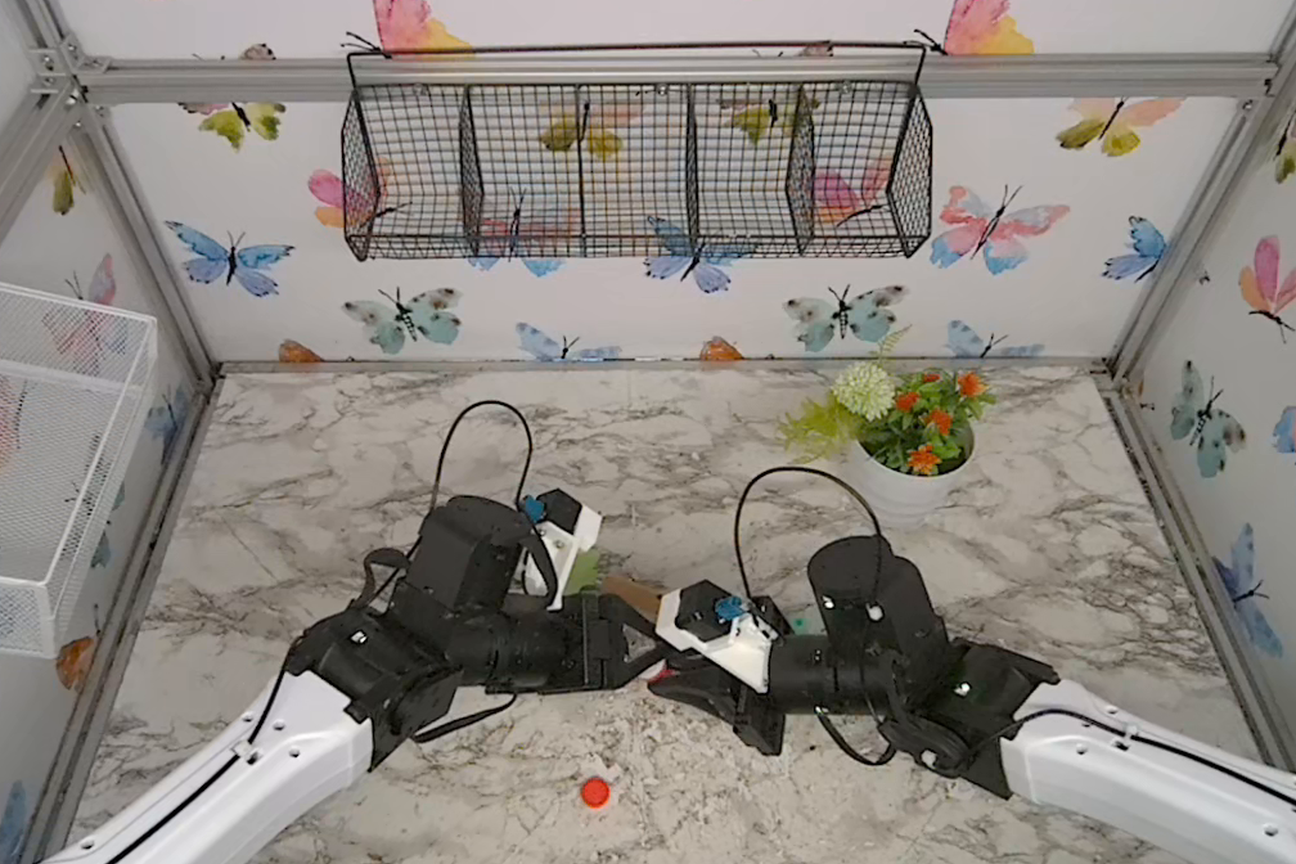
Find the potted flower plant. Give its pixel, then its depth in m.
(903, 436), 0.995 m
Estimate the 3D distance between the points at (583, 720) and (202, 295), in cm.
69.9
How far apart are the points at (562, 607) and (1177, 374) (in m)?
0.892
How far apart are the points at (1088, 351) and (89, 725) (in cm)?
125.4
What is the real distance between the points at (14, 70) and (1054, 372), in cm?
120.1
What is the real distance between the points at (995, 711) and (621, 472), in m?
0.616
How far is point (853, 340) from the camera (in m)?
1.242
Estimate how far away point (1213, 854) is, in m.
0.490
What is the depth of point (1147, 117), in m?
1.012
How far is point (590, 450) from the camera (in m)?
1.153
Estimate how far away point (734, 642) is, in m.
0.651
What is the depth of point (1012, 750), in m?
0.559
